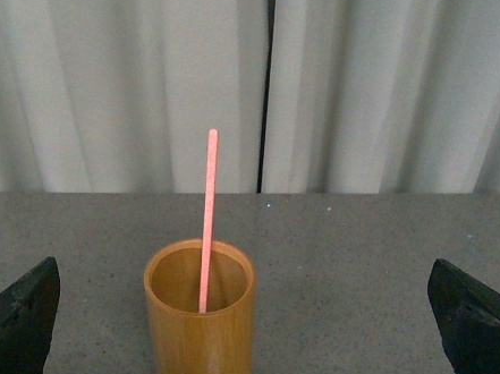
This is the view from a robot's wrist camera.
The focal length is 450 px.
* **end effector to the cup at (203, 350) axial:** 0.13 m
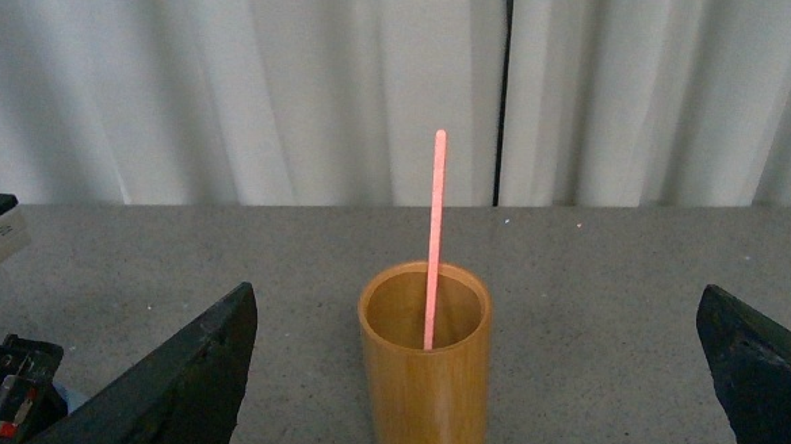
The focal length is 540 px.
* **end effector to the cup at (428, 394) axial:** 0.13 m
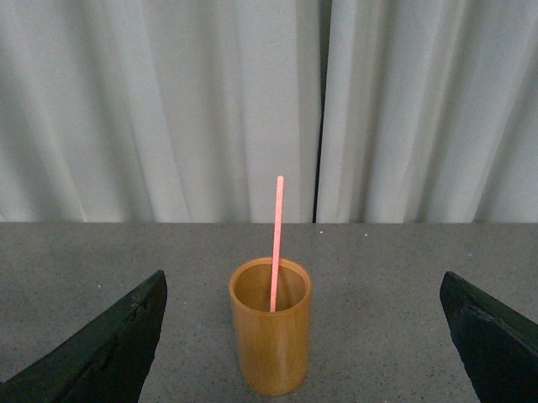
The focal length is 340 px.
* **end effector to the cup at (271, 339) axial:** 0.13 m
